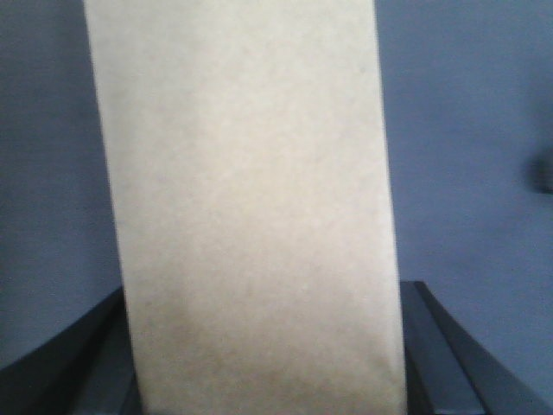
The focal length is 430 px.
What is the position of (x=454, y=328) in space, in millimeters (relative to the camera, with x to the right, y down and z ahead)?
(36, 26, 82)

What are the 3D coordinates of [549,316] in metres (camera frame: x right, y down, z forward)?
(0.302, 0.136, 0.459)

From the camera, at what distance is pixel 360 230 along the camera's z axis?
7.9 centimetres

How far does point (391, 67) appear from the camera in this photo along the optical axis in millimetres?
431

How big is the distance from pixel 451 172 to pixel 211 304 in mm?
413

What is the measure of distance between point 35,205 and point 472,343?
0.290m

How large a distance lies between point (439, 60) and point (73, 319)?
16.47 inches

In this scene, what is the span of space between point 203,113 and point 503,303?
461mm

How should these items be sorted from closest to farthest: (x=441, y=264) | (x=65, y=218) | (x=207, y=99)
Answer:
(x=207, y=99), (x=65, y=218), (x=441, y=264)

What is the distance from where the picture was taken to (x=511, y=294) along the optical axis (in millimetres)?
445

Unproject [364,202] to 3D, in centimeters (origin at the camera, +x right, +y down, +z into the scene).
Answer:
(1.8, 0.3, 7.9)

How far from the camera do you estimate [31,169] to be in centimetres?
29.5

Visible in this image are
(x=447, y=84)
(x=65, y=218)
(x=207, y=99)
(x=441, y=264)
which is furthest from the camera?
(x=447, y=84)

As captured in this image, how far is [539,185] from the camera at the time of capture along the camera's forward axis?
0.477m

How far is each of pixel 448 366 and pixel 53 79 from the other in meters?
0.317

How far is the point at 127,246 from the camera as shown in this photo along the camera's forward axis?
78 mm

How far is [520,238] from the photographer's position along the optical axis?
461mm

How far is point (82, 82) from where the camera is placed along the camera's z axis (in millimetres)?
315

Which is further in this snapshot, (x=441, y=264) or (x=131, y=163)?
(x=441, y=264)

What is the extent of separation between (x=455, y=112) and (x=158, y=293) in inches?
17.52

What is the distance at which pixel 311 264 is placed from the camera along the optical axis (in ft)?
0.255

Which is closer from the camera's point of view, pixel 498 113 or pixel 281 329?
pixel 281 329
